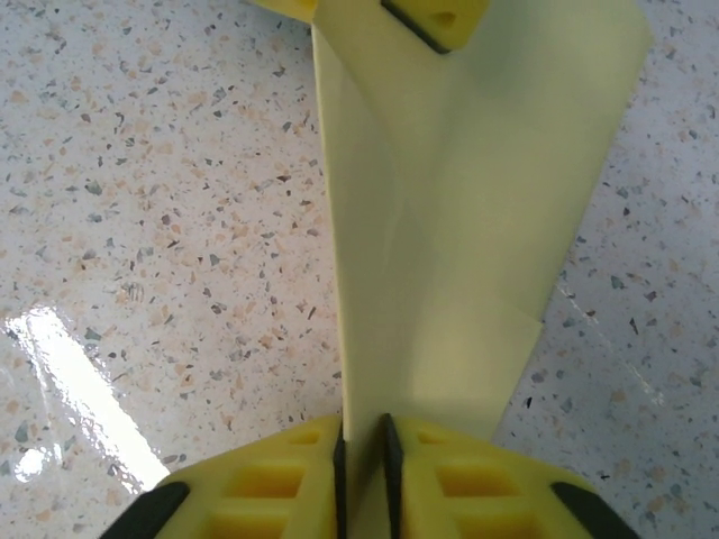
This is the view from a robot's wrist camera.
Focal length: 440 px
Range to the spot at pixel 44,184? (in centimeters) Digits only.
11.2
Tell me how far into the scene the spot at pixel 124,230 sits, measured from the camera. (in centimeters) Digits only.
11.1
Range to the spot at pixel 283,455? (in centimeters) Digits only.
7.1
